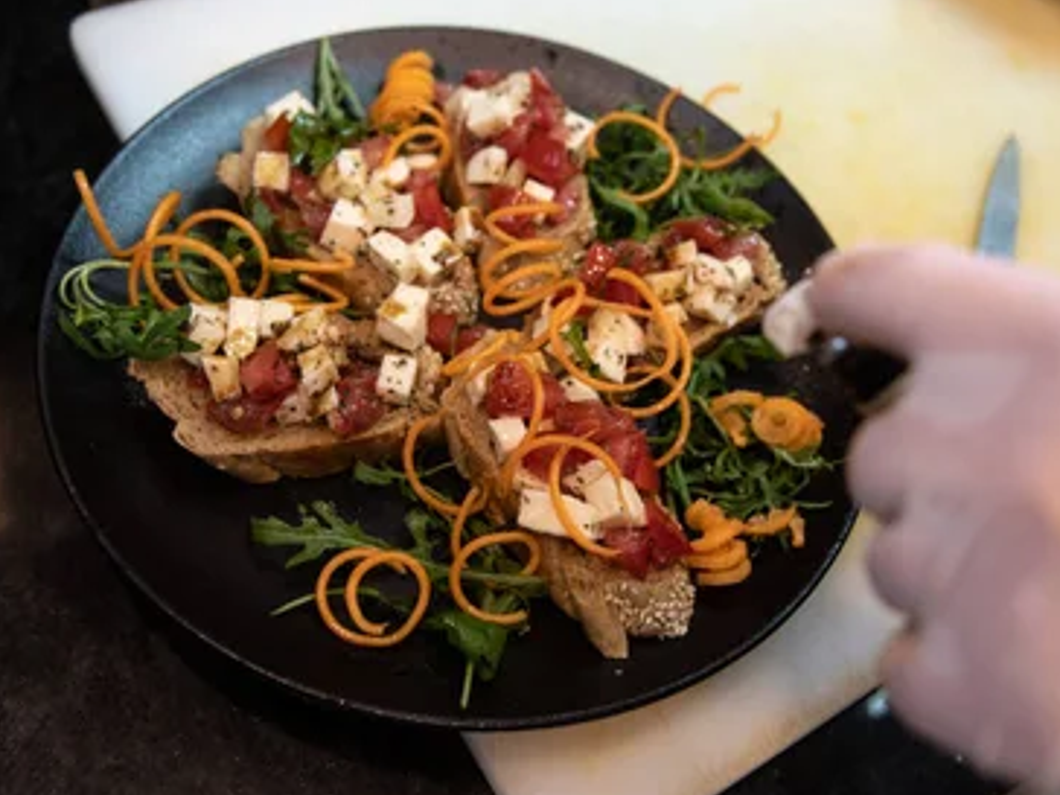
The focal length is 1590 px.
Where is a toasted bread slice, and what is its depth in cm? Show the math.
Position in the image: (286, 438)
Endpoints: (173, 423), (432, 412)
Span in pixels = √((432 - 173)² + (423 - 412)²) = 259 px
Actual span ≈ 9.1 cm
Depth = focal length × actual span / span in pixels = 1590 × 9.1 / 259 = 55.9 cm
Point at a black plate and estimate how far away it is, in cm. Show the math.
Position in the image: (214, 508)
Endpoints: (56, 263), (749, 647)
Span in pixels = √((749 - 56)² + (647 - 263)²) = 792 px
Actual span ≈ 27.0 cm
Depth = focal length × actual span / span in pixels = 1590 × 27.0 / 792 = 54.2 cm
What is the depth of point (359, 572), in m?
0.531
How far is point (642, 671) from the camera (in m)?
0.530
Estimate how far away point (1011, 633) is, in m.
0.372
